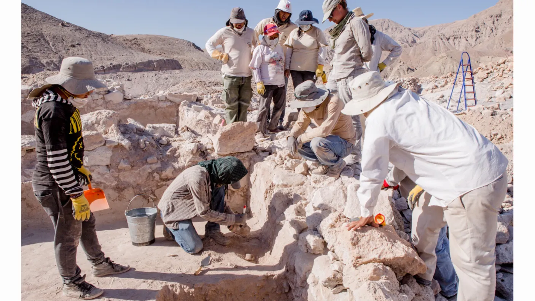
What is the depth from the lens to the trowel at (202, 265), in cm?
364.3
